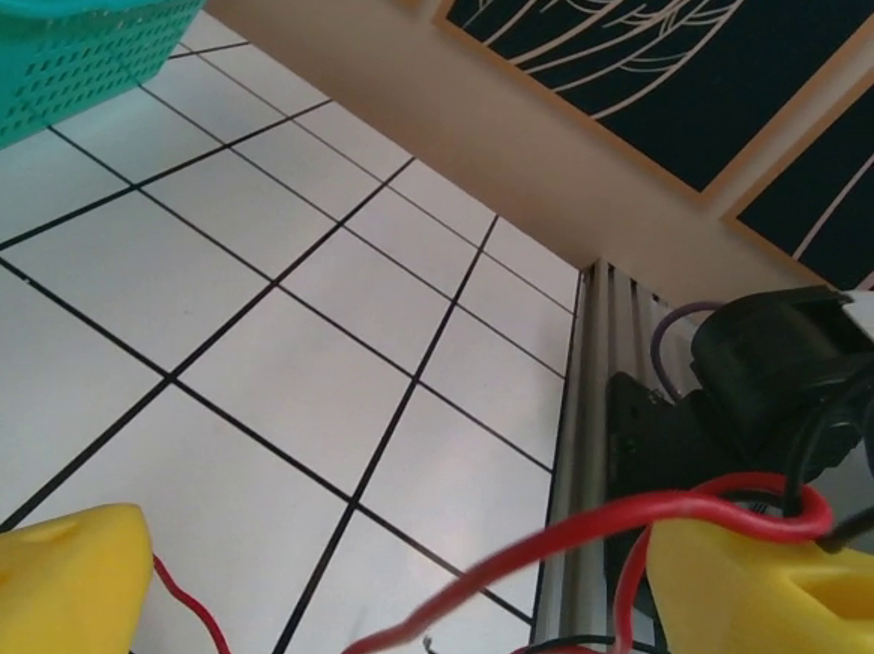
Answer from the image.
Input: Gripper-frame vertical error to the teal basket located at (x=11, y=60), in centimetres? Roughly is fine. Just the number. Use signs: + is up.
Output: +6
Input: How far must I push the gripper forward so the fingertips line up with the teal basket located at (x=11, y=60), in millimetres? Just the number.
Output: 208
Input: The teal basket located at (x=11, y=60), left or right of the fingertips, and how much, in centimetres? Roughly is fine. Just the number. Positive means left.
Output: +17
